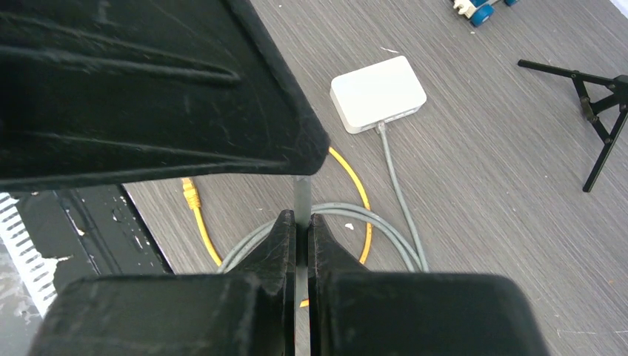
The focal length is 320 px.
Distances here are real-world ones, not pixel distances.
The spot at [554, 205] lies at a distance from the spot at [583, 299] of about 11.1cm.
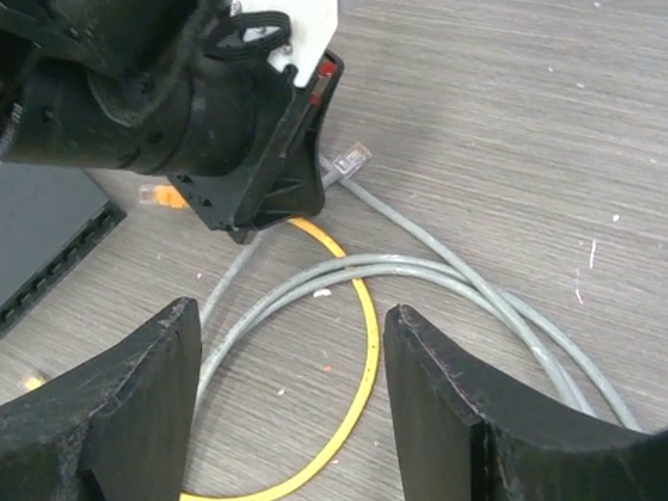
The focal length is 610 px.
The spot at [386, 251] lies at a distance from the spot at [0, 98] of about 23.4cm.
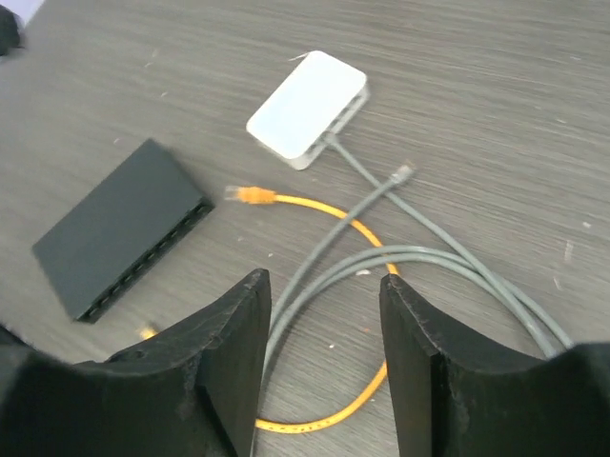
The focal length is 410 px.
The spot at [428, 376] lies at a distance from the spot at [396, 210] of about 27.5cm.
